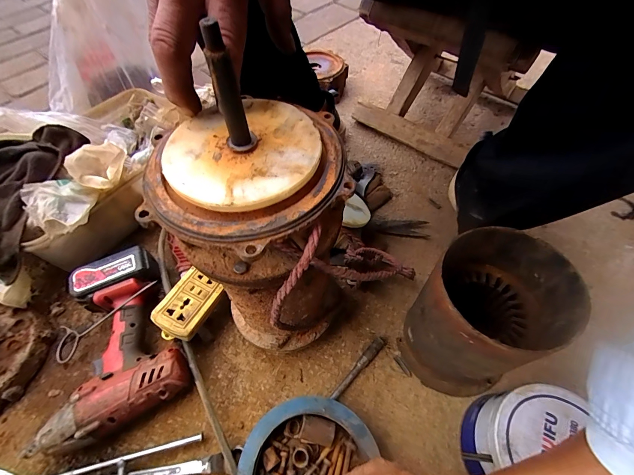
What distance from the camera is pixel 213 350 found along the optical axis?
1.435 feet

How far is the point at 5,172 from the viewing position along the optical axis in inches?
17.92

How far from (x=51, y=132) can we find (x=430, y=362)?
27.53 inches

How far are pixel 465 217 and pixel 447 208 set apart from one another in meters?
0.14

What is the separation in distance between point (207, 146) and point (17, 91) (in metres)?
1.11

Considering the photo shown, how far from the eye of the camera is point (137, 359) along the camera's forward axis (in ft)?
1.28

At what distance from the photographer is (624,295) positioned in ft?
1.50

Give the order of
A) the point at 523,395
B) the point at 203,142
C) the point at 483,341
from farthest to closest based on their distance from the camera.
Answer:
1. the point at 523,395
2. the point at 483,341
3. the point at 203,142

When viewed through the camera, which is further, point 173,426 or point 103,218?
point 103,218

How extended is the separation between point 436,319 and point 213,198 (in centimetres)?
24.5

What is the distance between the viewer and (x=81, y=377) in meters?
0.42

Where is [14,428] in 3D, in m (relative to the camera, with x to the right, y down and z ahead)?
(-0.389, 0.245, 0.392)

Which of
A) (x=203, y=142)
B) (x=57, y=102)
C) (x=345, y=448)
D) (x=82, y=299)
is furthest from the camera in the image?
(x=57, y=102)

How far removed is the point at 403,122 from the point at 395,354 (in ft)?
1.53

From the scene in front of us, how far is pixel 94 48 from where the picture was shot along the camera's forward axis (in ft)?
2.16

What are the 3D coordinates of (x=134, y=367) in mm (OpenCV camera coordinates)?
(-226, 161, 378)

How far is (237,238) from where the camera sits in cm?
18.7

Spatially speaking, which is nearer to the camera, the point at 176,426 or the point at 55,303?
the point at 176,426

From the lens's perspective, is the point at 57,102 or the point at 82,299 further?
the point at 57,102

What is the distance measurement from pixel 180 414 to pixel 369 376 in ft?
0.82

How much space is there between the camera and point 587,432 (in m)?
0.19

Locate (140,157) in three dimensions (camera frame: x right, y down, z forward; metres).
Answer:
(-0.317, -0.144, 0.547)

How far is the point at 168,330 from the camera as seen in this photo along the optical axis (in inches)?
15.37
